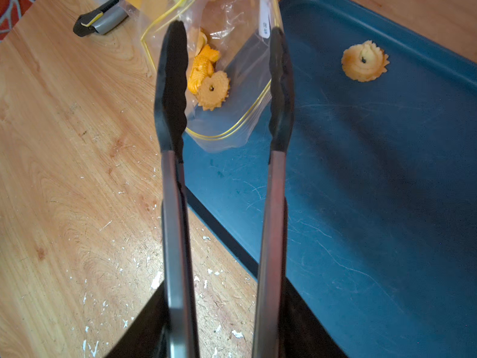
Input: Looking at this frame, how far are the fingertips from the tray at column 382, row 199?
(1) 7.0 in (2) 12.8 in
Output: 1
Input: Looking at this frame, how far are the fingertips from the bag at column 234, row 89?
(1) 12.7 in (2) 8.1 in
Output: 2
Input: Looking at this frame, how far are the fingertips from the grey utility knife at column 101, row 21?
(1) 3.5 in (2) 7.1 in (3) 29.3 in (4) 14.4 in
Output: 4
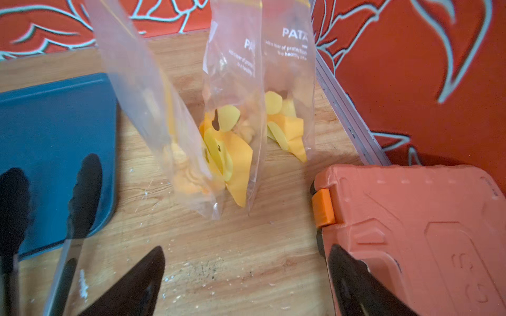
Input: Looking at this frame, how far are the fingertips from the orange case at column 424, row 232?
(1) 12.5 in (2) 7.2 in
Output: 2
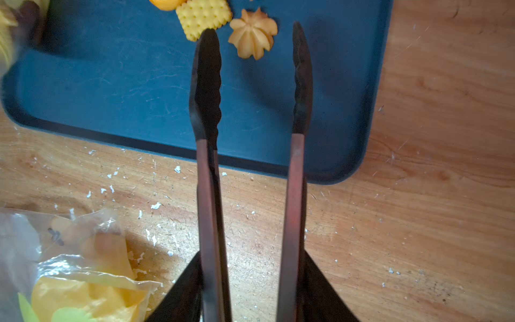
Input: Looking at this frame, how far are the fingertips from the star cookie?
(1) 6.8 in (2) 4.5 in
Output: 1
